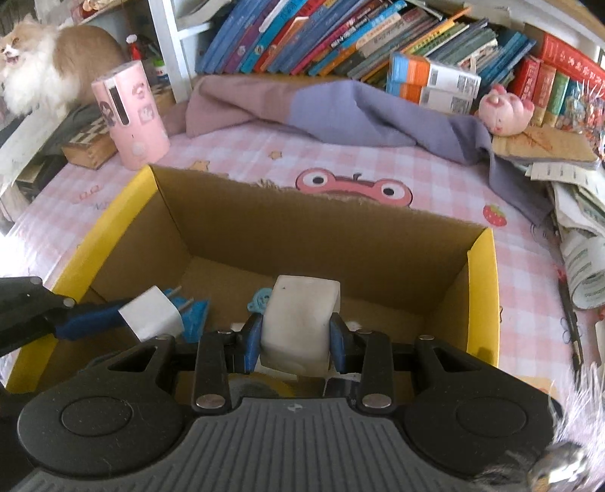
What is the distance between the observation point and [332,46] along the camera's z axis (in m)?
0.401

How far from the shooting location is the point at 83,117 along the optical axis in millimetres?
459

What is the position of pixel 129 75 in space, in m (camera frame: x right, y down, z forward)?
(-0.221, -0.240, 0.281)

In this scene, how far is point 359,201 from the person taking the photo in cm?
15.4

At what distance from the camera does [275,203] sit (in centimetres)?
17.5

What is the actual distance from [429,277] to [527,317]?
0.161 metres

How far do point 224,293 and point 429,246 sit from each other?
0.179 m

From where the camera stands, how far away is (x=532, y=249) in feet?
0.845

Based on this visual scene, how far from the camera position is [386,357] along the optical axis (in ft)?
0.248

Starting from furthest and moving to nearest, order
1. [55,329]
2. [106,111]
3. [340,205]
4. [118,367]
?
[106,111] > [340,205] > [55,329] > [118,367]

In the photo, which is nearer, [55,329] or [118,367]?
[118,367]

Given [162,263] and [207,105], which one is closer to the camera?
[162,263]

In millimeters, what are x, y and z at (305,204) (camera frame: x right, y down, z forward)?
(8, -29, 168)

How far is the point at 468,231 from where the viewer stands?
0.139 meters

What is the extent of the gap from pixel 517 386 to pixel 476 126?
41.4 cm

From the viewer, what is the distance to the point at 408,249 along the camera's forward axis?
166mm

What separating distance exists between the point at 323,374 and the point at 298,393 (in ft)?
0.267

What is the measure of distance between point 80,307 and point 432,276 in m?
0.217

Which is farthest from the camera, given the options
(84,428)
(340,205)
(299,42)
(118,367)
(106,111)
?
(299,42)

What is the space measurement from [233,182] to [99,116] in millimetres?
565

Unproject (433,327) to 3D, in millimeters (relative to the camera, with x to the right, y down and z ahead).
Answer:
(105, 55, 186)

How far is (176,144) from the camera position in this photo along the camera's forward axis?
0.424 metres

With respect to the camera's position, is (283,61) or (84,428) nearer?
(84,428)
